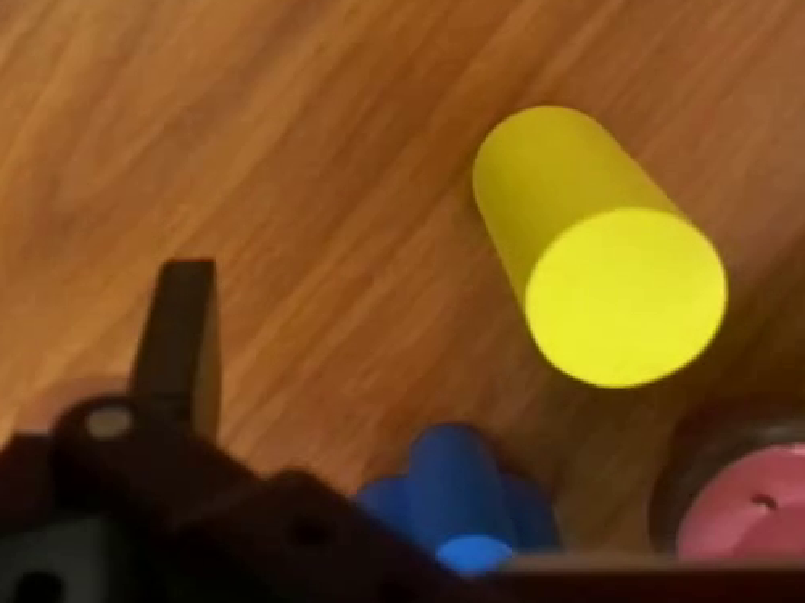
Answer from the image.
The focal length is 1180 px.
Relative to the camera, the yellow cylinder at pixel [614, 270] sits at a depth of 174 mm.
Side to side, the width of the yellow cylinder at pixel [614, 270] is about 27 mm.
